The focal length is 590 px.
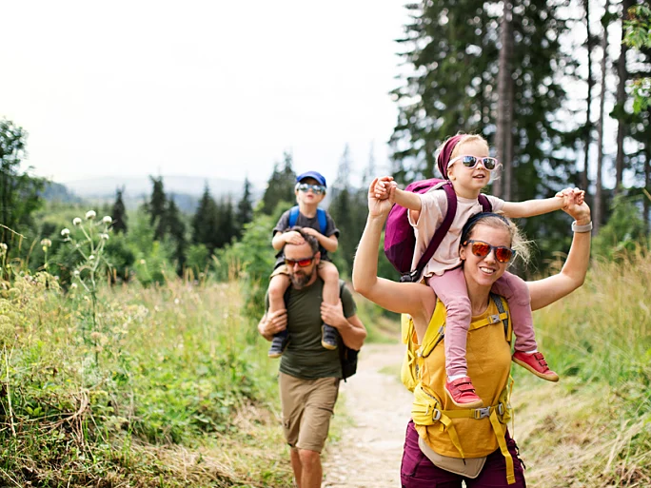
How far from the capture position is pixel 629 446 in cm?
417

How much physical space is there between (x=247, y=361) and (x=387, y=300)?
4953mm

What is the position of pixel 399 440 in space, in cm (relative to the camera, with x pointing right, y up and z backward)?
(83, -223, -662)

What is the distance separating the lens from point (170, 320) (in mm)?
6465

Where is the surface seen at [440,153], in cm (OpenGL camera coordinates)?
(55, 43, -278)

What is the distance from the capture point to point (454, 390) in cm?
237

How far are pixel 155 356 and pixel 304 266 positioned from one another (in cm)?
215

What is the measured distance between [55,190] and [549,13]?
15882mm

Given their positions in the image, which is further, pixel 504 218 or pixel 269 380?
pixel 269 380

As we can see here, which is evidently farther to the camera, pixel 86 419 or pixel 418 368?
pixel 86 419

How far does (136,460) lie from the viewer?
3.76m

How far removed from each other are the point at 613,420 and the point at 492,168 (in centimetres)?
344

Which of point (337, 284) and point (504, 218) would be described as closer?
point (504, 218)

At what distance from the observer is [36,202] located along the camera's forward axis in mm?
5940

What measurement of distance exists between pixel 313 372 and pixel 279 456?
148cm

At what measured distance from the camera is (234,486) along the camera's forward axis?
13.9ft

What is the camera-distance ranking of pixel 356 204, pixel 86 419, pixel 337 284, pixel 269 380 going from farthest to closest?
pixel 356 204 → pixel 269 380 → pixel 337 284 → pixel 86 419

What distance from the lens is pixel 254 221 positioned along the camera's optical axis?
1233 centimetres

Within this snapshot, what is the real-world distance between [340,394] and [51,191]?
4925 millimetres

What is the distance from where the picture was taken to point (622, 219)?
40.5 feet

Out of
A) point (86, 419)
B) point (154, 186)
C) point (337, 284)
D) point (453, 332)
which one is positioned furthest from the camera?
point (154, 186)

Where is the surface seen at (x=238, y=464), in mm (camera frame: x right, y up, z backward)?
(-681, -1732, -4635)

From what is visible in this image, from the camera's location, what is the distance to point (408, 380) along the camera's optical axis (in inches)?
111
